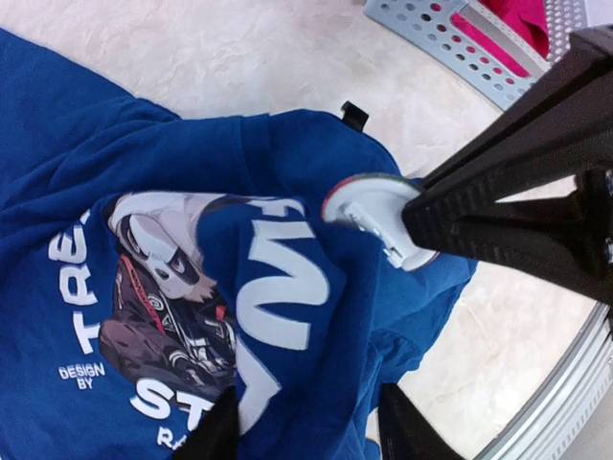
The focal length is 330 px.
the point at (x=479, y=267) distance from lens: 24.9 cm
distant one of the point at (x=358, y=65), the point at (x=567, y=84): the point at (x=358, y=65)
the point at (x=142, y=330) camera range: 16.6 cm
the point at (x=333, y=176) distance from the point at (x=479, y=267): 15.3 cm
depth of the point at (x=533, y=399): 26.1 cm
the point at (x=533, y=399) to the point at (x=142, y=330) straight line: 36.3 cm
